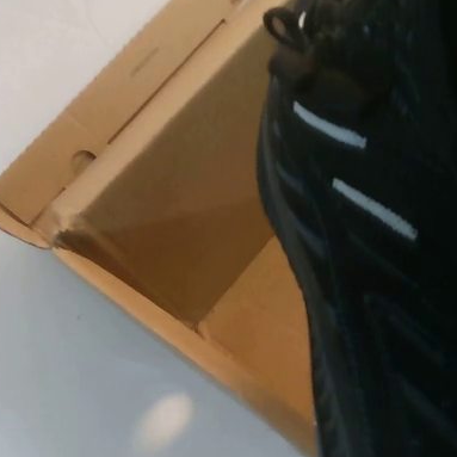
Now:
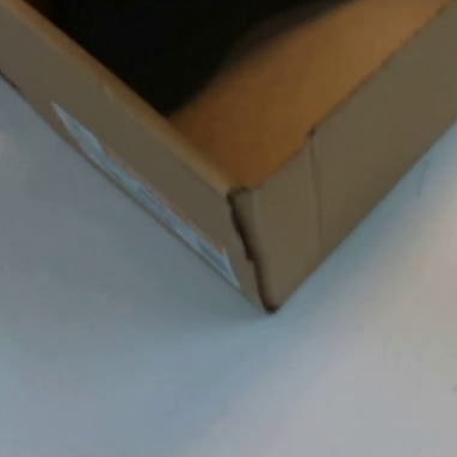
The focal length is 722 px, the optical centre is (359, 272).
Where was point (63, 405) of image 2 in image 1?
out of view
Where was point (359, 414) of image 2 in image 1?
out of view
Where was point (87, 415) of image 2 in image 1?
out of view
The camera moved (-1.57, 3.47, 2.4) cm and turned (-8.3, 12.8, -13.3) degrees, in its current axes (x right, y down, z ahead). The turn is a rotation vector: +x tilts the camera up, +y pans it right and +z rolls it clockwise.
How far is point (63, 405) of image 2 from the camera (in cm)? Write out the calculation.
In image 1: out of view, so can't triangulate
Depth by eye ≈ 36.5 cm
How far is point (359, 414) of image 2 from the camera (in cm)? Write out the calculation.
In image 1: out of view, so can't triangulate
Depth by eye ≈ 36.1 cm
